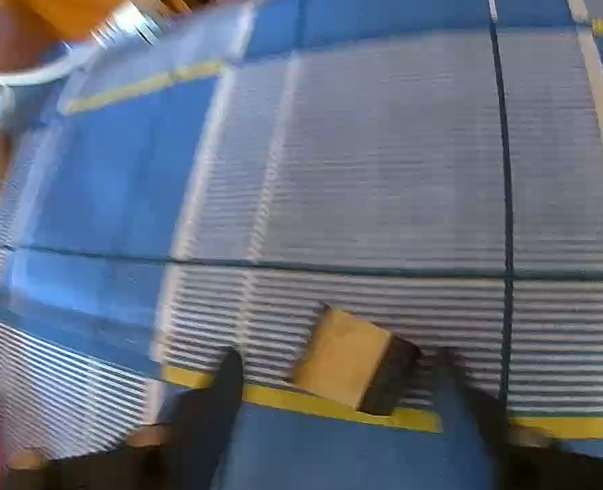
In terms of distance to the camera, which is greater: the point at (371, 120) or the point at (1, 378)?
The point at (1, 378).
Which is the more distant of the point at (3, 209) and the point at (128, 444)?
The point at (3, 209).
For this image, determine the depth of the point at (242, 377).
4 inches.
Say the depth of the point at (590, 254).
4 inches.
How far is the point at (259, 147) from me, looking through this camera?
7 inches.
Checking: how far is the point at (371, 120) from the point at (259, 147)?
2 inches.
